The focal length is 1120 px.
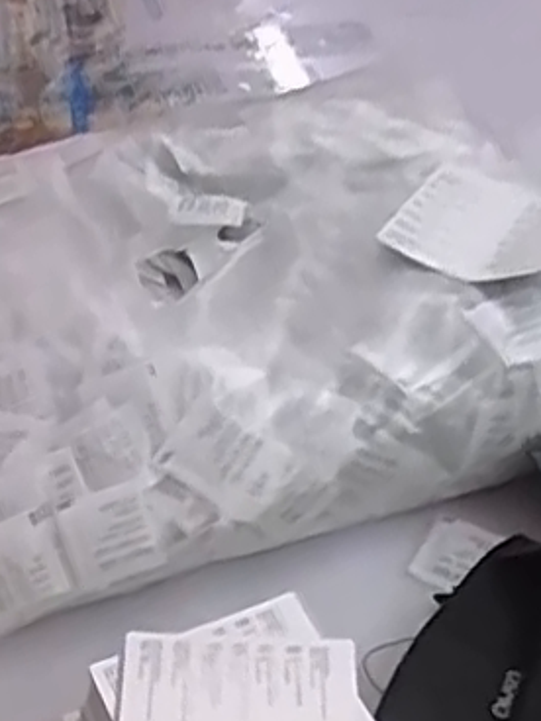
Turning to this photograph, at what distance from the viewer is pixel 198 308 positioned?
55.3 cm

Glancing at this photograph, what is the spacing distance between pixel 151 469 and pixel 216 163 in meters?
0.25

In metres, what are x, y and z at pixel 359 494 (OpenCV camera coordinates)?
(0.042, 0.064, 0.532)

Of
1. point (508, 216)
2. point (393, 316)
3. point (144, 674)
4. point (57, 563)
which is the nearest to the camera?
point (144, 674)

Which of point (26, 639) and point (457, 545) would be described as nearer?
point (26, 639)

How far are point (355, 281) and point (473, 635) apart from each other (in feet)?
0.65

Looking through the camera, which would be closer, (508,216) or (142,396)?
(142,396)

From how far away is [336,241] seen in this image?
2.036 feet

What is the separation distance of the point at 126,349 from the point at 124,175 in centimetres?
17.9

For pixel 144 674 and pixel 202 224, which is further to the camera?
pixel 202 224

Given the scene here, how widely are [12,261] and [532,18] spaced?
63.0 centimetres

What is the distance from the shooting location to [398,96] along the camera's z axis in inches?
29.03

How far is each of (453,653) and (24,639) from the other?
0.636ft

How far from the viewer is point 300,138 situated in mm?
705

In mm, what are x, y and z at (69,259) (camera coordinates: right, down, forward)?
(-104, -51, 582)

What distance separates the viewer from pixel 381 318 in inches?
22.34

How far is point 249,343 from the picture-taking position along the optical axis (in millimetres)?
541

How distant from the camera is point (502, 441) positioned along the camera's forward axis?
557 millimetres

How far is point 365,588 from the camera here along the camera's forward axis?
54.8 centimetres

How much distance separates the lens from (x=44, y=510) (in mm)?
484

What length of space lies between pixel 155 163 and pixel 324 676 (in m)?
0.36

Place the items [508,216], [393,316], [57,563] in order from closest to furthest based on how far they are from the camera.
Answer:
[57,563], [393,316], [508,216]

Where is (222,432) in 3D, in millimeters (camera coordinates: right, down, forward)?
(-22, 33, 509)
